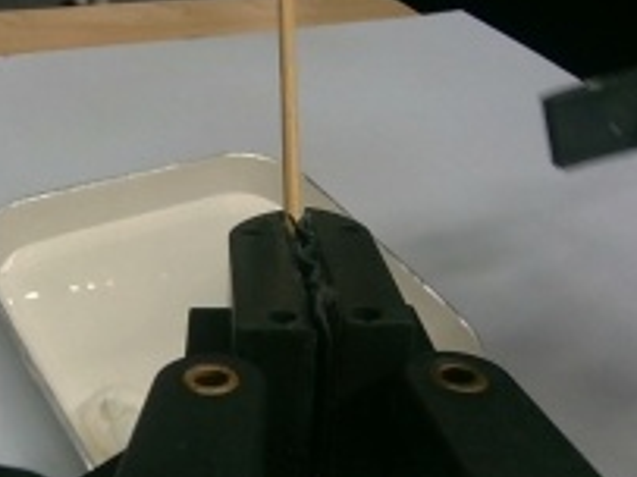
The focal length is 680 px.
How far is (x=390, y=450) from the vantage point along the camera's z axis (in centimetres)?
8.1

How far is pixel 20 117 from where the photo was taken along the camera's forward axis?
317 millimetres

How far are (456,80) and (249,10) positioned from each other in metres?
0.17

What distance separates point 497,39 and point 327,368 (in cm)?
54.1

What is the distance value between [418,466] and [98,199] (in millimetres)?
225

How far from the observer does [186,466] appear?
0.06 meters

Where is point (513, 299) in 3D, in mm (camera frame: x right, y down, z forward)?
(85, 27, 316)

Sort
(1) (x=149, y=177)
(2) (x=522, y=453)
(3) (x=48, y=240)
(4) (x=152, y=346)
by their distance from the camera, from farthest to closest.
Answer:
(1) (x=149, y=177) > (3) (x=48, y=240) > (4) (x=152, y=346) > (2) (x=522, y=453)

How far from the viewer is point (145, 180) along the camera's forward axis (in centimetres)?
28.1

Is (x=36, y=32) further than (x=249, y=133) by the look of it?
Yes

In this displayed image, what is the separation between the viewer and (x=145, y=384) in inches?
8.71

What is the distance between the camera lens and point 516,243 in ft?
1.16

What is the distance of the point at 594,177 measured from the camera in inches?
16.95

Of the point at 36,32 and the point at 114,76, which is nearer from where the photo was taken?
the point at 114,76

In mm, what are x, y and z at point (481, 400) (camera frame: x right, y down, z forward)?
(16, 16, 72)

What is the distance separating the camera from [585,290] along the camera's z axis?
13.27 inches

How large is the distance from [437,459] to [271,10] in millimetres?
520

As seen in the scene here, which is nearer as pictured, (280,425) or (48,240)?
(280,425)

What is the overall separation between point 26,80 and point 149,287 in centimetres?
16.1

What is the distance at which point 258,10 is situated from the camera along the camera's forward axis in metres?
0.54

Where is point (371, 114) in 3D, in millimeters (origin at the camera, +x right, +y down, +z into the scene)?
(30, -74, 416)

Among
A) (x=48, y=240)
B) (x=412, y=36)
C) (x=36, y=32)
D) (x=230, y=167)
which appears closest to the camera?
(x=48, y=240)
